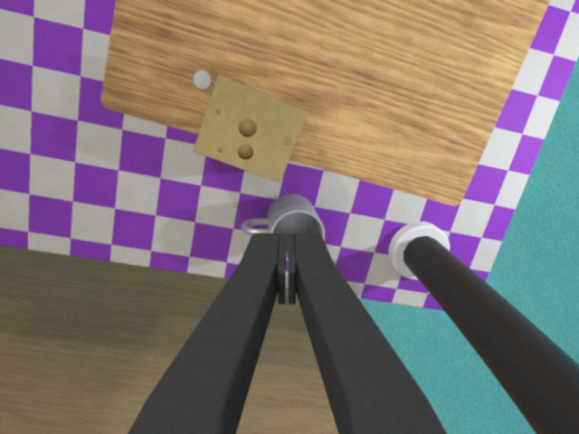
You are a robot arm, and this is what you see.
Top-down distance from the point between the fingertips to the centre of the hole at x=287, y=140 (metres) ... 0.035
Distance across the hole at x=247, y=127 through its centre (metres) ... 0.021
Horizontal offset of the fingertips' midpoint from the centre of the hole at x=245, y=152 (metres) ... 0.027
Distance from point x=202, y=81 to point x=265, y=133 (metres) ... 0.122
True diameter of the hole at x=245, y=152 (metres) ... 0.018
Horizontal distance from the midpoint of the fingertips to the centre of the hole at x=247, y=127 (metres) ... 0.012
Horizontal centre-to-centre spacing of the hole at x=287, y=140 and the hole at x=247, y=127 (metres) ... 0.048
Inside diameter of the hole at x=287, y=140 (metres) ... 0.011
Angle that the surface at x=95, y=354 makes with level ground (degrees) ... 90
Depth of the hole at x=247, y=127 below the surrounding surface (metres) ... 0.019
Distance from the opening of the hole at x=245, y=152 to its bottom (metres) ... 0.017
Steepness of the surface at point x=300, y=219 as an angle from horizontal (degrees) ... 0
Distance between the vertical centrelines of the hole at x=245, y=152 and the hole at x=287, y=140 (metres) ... 0.050
